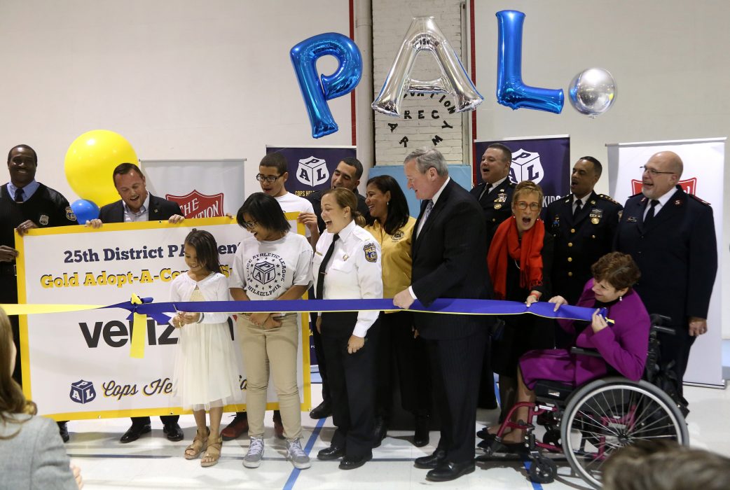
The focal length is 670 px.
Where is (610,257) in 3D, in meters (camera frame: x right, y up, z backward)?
(1.31, -0.07, -3.56)

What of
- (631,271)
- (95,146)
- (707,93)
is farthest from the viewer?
(707,93)

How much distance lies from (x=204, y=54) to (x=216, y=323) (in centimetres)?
476

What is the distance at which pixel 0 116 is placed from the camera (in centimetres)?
808

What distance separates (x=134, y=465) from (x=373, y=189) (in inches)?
88.0

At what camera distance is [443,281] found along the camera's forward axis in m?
3.57

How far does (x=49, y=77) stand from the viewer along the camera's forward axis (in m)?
8.03

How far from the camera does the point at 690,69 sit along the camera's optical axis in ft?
23.3

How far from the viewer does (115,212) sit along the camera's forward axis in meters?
4.49

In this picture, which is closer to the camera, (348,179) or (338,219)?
(338,219)

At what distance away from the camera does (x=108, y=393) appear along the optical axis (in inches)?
173

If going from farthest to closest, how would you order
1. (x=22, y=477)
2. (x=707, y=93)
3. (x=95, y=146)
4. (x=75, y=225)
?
1. (x=707, y=93)
2. (x=95, y=146)
3. (x=75, y=225)
4. (x=22, y=477)

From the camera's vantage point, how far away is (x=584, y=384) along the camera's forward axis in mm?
3574

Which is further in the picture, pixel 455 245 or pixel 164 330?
pixel 164 330

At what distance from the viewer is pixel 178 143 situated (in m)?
7.97

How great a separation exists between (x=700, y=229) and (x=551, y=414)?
1.47 m

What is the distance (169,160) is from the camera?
6387 millimetres

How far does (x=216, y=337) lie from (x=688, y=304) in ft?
9.45

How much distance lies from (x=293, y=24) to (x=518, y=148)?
3.19 m

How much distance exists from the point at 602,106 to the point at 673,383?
2.03 m

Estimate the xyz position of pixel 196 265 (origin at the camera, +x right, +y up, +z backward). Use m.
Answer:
(-1.04, -0.13, -4.11)

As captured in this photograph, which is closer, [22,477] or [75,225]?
[22,477]

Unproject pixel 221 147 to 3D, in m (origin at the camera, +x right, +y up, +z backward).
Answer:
(-1.71, 1.16, -7.93)
